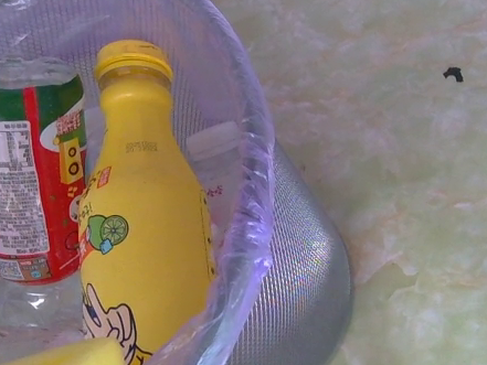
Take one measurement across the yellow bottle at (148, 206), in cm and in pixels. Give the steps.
Physical span ≈ 6.1 cm
Edge pixels: (79, 210), (204, 203)
Apparent span = sqrt((204 - 79)^2 + (210 - 203)^2) = 125 px
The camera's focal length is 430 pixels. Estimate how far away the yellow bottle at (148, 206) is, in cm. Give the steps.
Distance from the camera = focal length * physical span / apparent span = 430 * 6.1 / 125 = 21.0 cm
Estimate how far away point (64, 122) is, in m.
0.223
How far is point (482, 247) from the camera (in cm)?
37.7
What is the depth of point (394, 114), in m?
0.447
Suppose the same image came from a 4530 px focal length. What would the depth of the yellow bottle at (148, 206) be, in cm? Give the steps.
Distance from the camera = focal length * physical span / apparent span = 4530 * 6.1 / 125 = 221.1 cm
